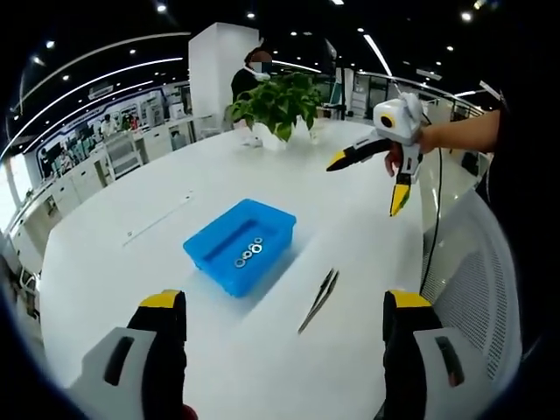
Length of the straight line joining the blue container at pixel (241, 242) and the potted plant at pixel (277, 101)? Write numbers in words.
Fifty-one centimetres.

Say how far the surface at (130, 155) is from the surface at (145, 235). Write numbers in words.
Two hundred twenty-four centimetres.

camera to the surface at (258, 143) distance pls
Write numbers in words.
Eighty-three centimetres.

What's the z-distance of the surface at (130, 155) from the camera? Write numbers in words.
One hundred sixty-eight centimetres.

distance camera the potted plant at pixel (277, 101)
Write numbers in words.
Fifty-eight centimetres.

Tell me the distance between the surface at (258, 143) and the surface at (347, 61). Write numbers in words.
Five hundred sixty-one centimetres.

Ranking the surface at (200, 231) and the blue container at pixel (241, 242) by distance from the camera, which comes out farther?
The blue container at pixel (241, 242).

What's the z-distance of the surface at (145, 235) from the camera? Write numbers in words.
Thirty-five centimetres.

